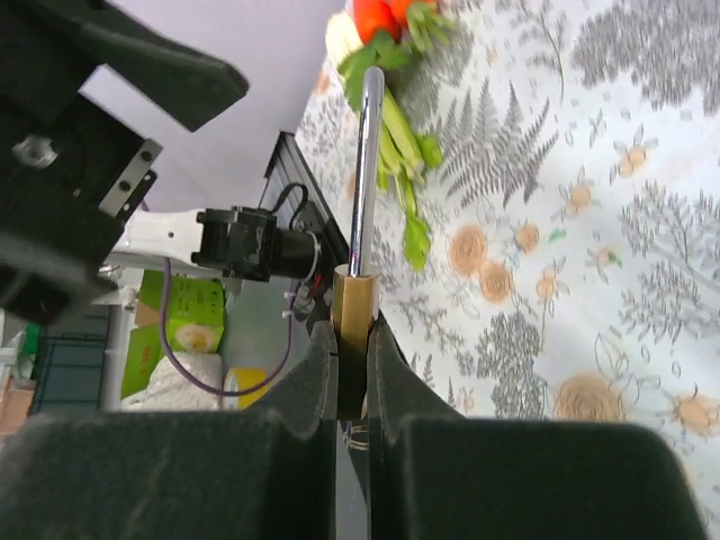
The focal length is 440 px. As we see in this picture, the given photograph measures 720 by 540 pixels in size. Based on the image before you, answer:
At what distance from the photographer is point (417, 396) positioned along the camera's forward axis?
3.37 inches

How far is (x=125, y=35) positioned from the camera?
184 millimetres

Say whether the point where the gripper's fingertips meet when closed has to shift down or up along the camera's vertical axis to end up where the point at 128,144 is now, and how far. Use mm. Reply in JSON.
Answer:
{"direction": "up", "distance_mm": 88}

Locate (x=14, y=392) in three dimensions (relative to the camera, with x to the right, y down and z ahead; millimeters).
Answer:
(-1716, 580, 2165)

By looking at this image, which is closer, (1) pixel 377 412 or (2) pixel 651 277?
(1) pixel 377 412

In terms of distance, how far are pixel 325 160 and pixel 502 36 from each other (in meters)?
0.310

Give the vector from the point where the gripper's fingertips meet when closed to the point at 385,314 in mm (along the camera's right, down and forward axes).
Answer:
(26, 19, 283)

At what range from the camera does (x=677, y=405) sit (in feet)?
0.690

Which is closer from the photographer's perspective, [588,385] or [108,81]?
[588,385]

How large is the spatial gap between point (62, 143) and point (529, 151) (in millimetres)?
281

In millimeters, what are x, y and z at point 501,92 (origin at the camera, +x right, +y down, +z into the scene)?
(109, -141, 341)

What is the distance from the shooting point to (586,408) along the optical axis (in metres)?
0.248

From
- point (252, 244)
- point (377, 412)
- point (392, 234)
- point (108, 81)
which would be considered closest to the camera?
point (377, 412)

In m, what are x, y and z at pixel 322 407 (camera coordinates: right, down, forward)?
(-0.007, 0.024, 0.079)

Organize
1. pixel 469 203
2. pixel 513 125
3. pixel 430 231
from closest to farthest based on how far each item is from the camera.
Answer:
pixel 513 125 → pixel 469 203 → pixel 430 231

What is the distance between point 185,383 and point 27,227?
0.722 meters

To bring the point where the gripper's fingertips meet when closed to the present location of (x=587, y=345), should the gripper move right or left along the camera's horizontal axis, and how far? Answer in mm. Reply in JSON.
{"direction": "right", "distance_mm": 132}

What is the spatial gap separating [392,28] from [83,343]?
8.891 ft

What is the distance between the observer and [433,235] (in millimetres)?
386

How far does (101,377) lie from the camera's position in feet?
7.936

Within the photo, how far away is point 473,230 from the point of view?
0.346 m

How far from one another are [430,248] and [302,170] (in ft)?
1.167

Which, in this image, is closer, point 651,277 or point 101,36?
point 101,36

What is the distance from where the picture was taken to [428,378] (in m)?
0.366

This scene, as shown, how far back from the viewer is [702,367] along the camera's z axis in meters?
0.204

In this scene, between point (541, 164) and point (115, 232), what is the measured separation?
263 millimetres

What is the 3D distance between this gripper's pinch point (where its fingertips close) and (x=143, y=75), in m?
0.154
